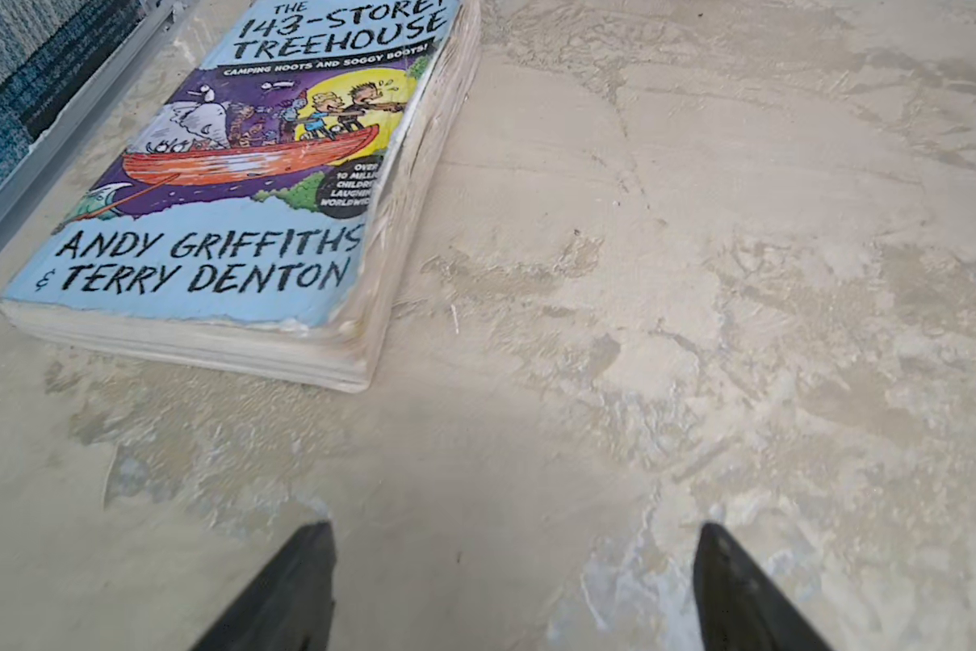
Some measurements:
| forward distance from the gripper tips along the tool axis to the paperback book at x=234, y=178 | 0.132 m |
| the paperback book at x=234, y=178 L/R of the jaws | left |
